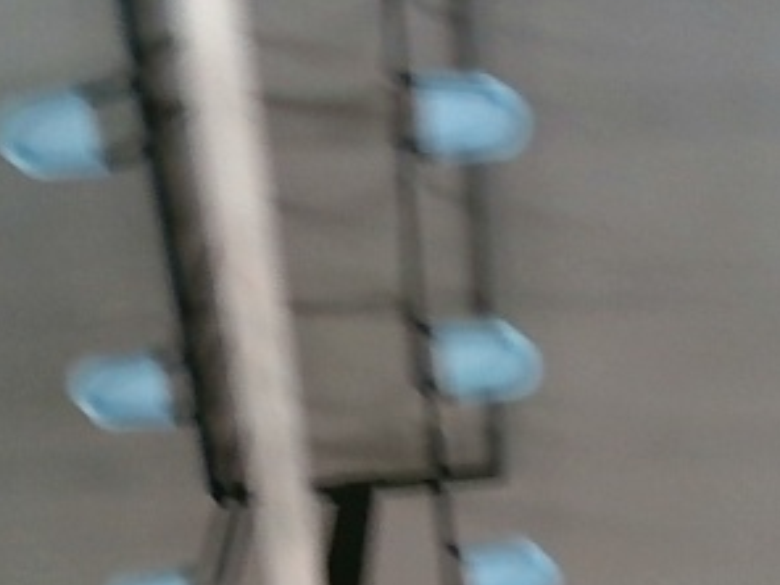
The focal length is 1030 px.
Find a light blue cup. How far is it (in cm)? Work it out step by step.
Pixel: (43, 133)
Edges: (41, 94), (52, 181)
Span in the image = √((52 − 41)² + (181 − 94)²) = 88 px
True span ≈ 2.2 cm
Depth = focal length × true span ÷ span in the image = 1030 × 2.2 ÷ 88 = 25.8 cm
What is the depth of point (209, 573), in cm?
48.0
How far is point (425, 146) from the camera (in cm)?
26.8
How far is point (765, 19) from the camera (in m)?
0.393
